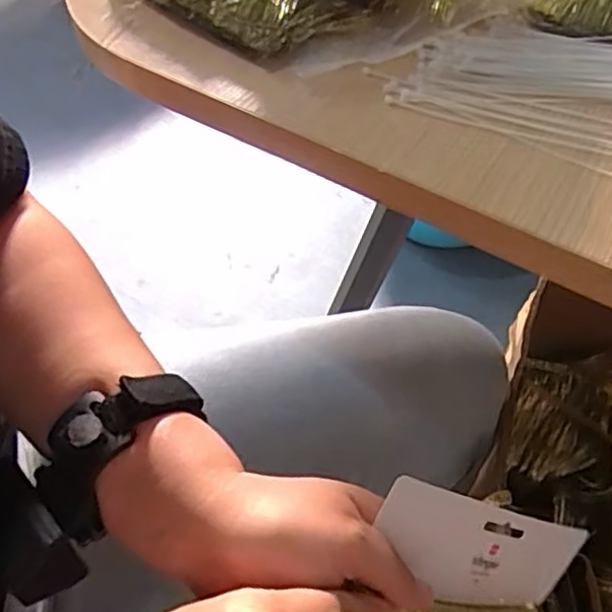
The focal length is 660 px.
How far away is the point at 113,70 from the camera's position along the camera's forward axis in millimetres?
427

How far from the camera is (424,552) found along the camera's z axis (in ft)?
1.088

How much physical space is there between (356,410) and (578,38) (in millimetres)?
295

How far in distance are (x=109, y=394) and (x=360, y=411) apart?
215mm

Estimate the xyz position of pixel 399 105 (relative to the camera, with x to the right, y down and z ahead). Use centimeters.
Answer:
(5.6, -11.9, 37.8)

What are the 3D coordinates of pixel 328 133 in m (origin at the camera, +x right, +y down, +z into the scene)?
(0.014, -0.097, 0.362)

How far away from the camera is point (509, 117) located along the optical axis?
37.0 cm

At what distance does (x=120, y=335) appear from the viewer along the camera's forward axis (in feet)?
1.168

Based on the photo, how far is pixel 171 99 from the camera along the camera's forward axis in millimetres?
410

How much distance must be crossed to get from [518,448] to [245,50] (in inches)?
20.55

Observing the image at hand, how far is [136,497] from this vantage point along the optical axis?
30.5cm

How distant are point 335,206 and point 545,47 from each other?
91.0cm

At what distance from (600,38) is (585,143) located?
9.6 cm

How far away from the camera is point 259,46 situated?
39.6 centimetres

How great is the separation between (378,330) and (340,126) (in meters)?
0.195

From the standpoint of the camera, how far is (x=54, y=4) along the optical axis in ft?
6.333

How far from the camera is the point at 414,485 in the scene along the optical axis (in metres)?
0.316

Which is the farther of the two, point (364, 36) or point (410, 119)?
point (364, 36)

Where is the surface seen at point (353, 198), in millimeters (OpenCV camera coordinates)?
(96, -212, 1263)
